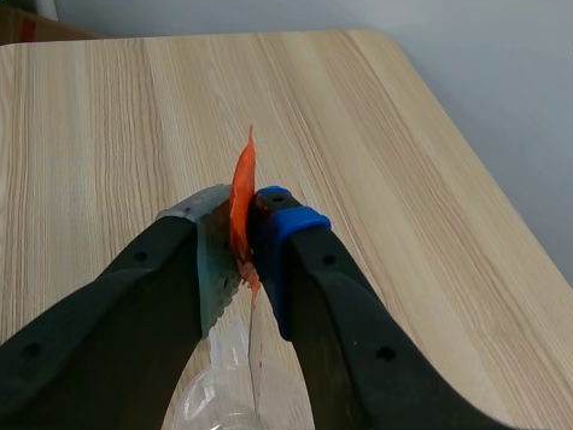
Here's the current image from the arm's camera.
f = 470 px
Given 27 cm, is the spot at pixel (65, 168) nearer the camera than that? (yes/no)
no
Range to the spot at pixel (495, 1)? Tell me briefly.
Close to 67.6 cm.
What's the 3D distance the spot at pixel (65, 168) to the spot at pixel (187, 105)? Tell me briefly.
approx 16.8 cm
